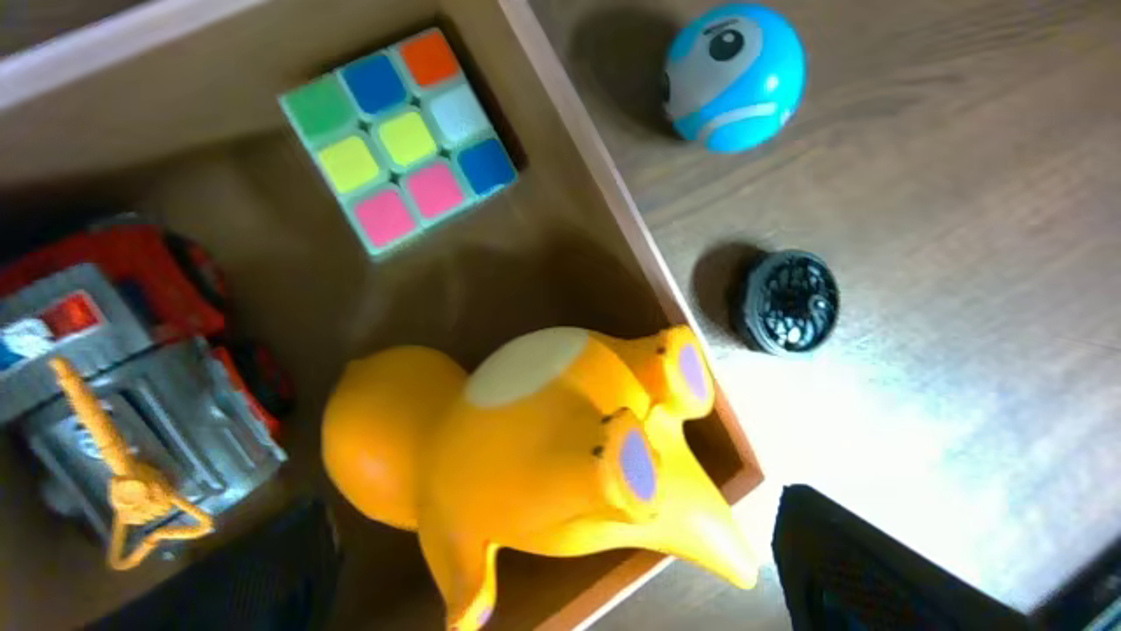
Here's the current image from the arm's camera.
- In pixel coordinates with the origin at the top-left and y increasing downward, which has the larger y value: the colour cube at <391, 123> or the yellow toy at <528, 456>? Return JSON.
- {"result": "the yellow toy"}
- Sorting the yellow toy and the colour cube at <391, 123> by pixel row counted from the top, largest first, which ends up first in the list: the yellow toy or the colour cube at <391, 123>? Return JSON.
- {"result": "the yellow toy"}
